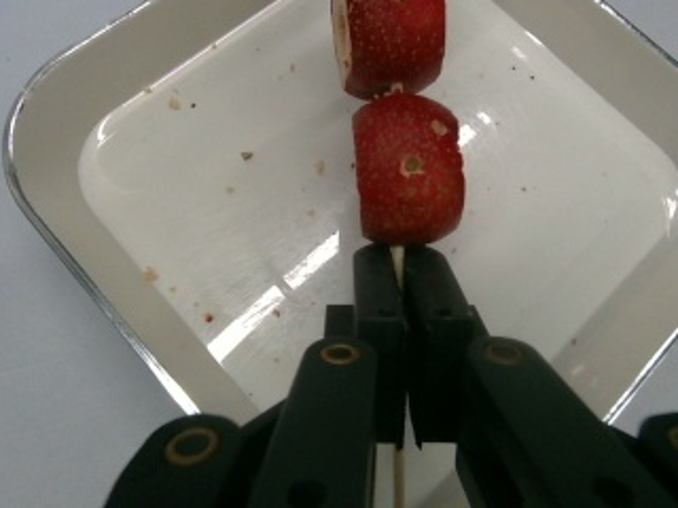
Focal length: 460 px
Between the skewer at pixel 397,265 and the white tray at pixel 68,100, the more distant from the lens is the white tray.
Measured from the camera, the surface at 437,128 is 8 centimetres away.
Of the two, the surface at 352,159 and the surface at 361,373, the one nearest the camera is the surface at 361,373.
